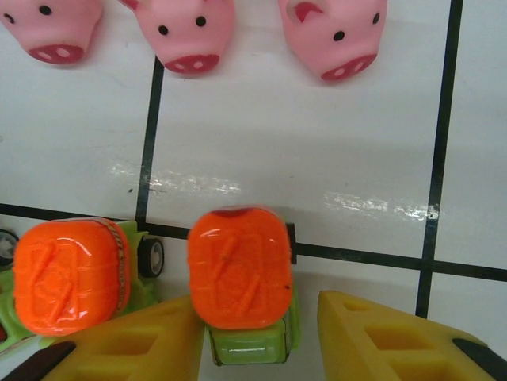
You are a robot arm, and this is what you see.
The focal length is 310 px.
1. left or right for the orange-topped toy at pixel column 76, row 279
left
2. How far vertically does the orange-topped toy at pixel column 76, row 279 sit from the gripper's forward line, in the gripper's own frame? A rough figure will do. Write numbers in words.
up: two centimetres
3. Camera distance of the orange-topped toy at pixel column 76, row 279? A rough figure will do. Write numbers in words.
eight centimetres
